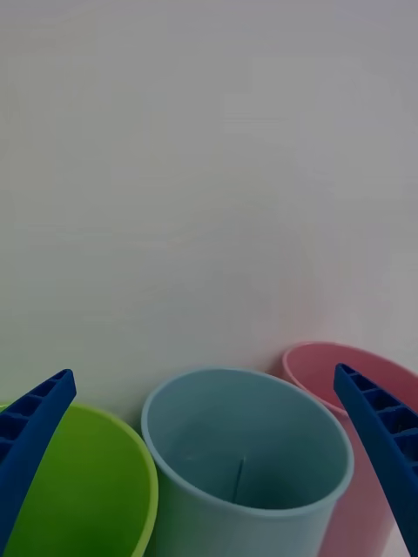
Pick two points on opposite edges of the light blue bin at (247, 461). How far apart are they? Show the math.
True size ≈ 14.0 cm
Edge pixels: (156, 463), (353, 463)
Size in the image = 353 - 156 = 197 px
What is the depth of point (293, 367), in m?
0.421
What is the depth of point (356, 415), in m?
0.117
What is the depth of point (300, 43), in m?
0.325
